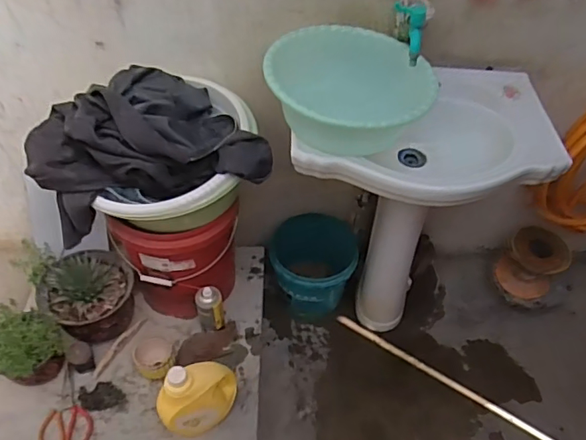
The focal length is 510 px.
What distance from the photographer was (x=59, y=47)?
1253mm

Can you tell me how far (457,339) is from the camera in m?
1.632

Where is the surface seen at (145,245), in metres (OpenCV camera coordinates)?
(-0.341, 0.062, 1.202)

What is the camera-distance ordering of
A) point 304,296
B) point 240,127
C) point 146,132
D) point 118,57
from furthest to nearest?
point 304,296, point 118,57, point 240,127, point 146,132

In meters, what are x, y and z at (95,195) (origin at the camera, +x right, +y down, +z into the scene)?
(-0.395, -0.048, 1.056)

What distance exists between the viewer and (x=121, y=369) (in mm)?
1339

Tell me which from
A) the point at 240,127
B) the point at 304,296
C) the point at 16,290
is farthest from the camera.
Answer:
the point at 16,290

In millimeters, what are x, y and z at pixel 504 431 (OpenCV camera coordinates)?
(621, 623, 1414)

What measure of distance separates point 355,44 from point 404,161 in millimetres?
295

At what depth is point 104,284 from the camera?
4.302 ft

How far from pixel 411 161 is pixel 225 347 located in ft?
2.292

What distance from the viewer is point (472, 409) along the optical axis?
146.2cm

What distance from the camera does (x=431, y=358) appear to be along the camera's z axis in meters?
1.595

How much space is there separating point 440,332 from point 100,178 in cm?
115.3

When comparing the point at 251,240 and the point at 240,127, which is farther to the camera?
the point at 251,240

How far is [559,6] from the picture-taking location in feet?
3.689

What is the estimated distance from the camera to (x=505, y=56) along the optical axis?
4.071 feet

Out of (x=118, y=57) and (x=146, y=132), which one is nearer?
(x=146, y=132)

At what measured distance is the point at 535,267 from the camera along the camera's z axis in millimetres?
1516

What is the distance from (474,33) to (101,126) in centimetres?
86.9

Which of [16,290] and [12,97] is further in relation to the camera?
[16,290]

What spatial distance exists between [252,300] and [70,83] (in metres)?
0.745

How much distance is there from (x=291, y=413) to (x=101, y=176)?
876 millimetres
